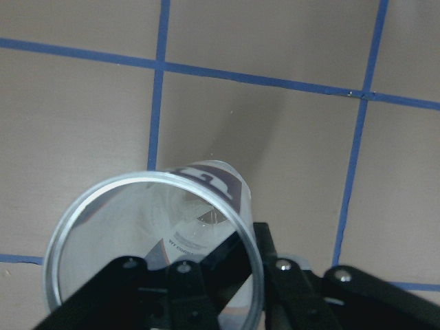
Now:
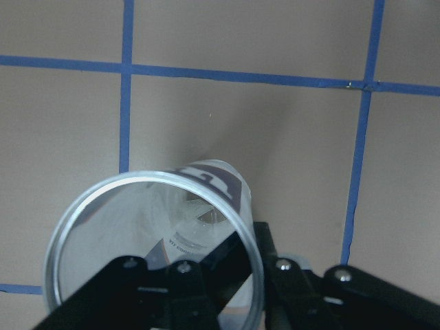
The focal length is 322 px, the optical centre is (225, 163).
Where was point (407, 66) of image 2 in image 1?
[397, 83]
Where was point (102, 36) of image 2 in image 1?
[139, 32]
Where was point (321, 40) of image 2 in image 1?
[330, 54]
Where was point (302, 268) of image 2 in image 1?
on the gripper
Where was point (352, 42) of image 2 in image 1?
[355, 58]
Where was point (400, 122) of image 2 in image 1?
[388, 129]
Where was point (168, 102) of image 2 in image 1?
[195, 98]
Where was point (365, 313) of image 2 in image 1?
on the gripper
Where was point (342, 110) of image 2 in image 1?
[342, 116]
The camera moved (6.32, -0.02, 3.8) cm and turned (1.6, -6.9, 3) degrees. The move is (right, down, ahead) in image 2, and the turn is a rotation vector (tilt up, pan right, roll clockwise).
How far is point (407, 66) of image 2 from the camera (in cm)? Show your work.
Match in image 1: (397, 83)
Lens distortion: small
Without the rotation = (397, 83) rotated by (-1.6, 6.9, -3) degrees = (444, 76)
Disparity in x = 444 − 407 = 37 px
Pixels from centre = 444 − 225 = 219 px
Depth = (focal length × move right − pixels from centre × move ahead) ÷ disparity = (322 × 6.32 − 219 × 3.8) ÷ 37 = (2035.04 − 832.2) ÷ 37 = 1202.84 ÷ 37 = 32.5 cm
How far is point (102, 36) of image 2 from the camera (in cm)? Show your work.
Match in image 1: (139, 32)
Lens distortion: small
Without the rotation = (139, 32) rotated by (-1.6, 6.9, -3) degrees = (174, 49)
Disparity in x = 174 − 102 = 72 px
Pixels from centre = 174 − 225 = -51 px
Depth = (focal length × move right − pixels from centre × move ahead) ÷ disparity = (322 × 6.32 − (-51) × 3.8) ÷ 72 = (2035.04 − (-193.8)) ÷ 72 = 2228.84 ÷ 72 = 31.0 cm
